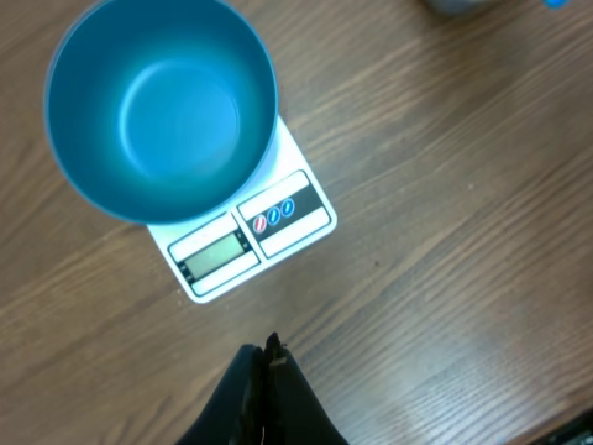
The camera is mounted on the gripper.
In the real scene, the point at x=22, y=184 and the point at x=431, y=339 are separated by 41.8 cm, point to point.
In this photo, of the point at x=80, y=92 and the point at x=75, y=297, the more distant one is the point at x=75, y=297.
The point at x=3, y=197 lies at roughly 37.5 cm from the camera.
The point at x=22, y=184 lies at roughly 37.5 cm from the camera.
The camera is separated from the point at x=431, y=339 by 37.6 cm.
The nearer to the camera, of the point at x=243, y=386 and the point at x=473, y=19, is the point at x=243, y=386.
